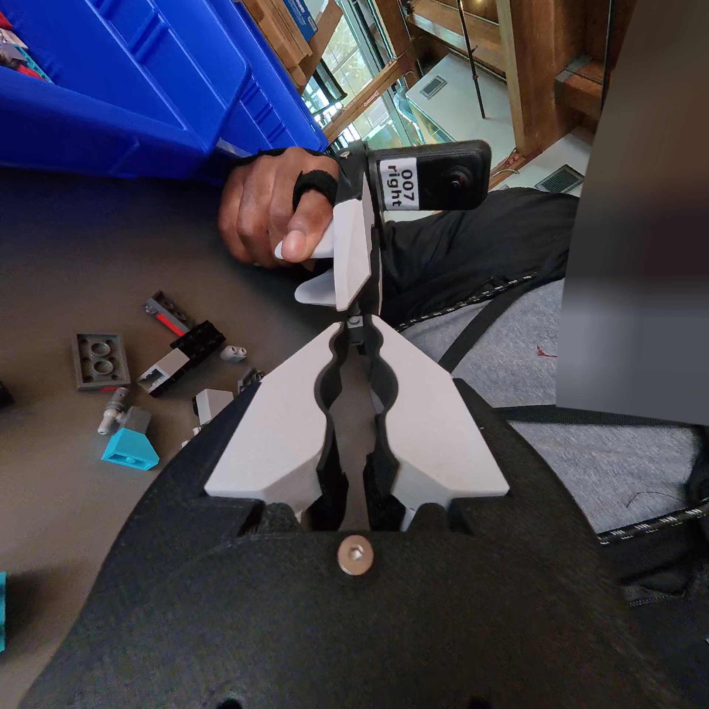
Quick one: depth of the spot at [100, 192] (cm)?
about 17.0 centimetres
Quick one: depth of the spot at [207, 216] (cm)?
about 25.3 centimetres
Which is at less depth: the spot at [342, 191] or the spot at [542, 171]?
the spot at [342, 191]
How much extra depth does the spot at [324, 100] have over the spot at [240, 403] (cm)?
about 212.0 centimetres
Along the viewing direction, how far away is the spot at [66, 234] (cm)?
about 14.0 centimetres
